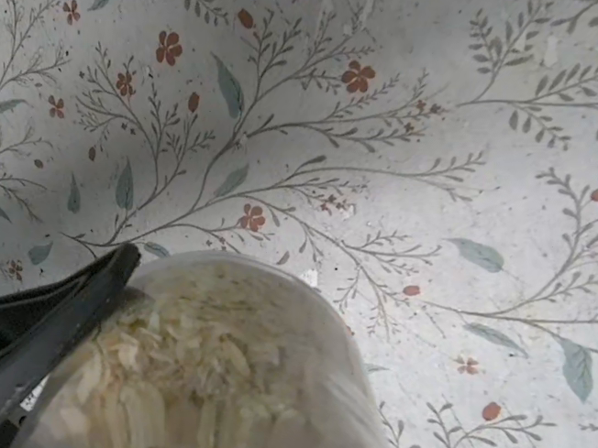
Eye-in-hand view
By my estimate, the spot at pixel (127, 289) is 13.3 cm from the camera.
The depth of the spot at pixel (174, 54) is 34.7 cm.
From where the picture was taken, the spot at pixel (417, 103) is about 30.7 cm away.
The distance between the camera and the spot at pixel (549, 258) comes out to 30.2 cm.
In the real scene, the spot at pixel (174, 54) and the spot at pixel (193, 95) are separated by 2.2 cm, point to point.
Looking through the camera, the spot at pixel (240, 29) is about 32.9 cm away.
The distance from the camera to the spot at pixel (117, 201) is 39.0 cm.
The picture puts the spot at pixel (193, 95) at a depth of 35.0 cm.
